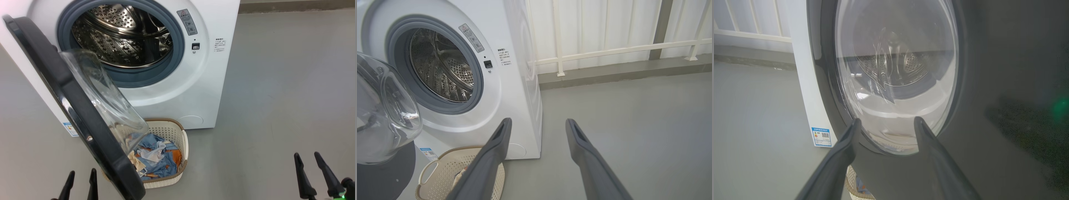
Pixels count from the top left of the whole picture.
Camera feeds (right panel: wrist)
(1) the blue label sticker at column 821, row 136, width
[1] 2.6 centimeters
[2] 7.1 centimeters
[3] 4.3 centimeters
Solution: [2] 7.1 centimeters
